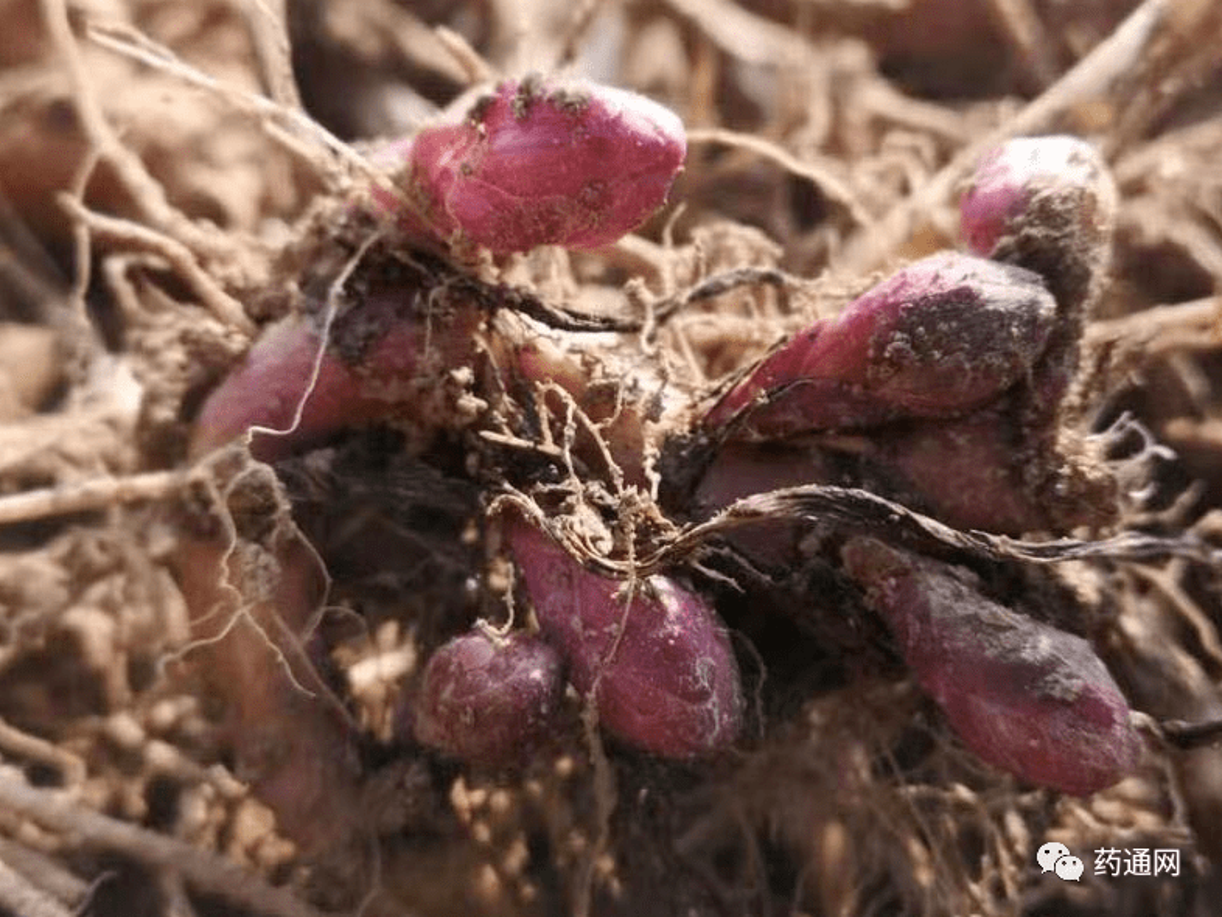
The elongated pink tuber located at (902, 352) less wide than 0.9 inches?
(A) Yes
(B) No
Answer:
A
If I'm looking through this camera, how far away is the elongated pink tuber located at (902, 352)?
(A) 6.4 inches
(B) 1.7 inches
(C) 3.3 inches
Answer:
A
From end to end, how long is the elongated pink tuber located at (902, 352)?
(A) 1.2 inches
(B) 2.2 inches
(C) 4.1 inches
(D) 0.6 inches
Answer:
A
